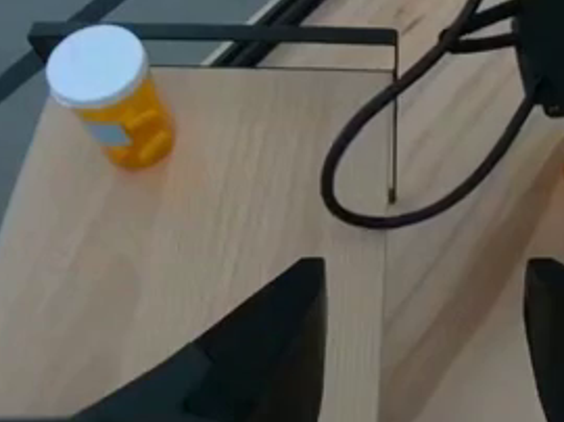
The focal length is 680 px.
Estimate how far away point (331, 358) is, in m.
0.304
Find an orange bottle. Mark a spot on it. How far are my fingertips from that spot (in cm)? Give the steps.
Where the fingertips would meet: pixel (434, 295), depth ≈ 11.0 cm
Orange bottle: pixel (101, 80), depth ≈ 30.4 cm
Forward = object depth - fingertip depth = 30.4 - 11.0 = 19.4 cm
Right of the fingertips ≈ -13.2 cm
Down from the fingertips ≈ -6.3 cm
Distance = sqrt(forward^2 + right^2 + down^2) = sqrt(19.4^2 + (-13.2)^2 + (-6.3)^2) = 24.3 cm
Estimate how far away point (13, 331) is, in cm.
31.3
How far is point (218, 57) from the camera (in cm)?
55.9
